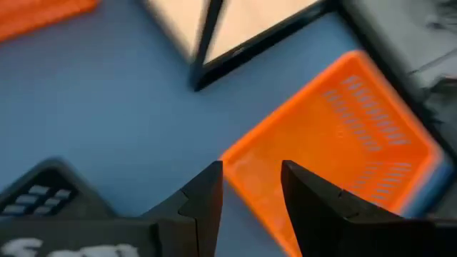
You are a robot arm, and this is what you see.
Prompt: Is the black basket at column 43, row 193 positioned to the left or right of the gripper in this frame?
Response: Left.

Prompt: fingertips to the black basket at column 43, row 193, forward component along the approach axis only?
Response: 3.8 centimetres.

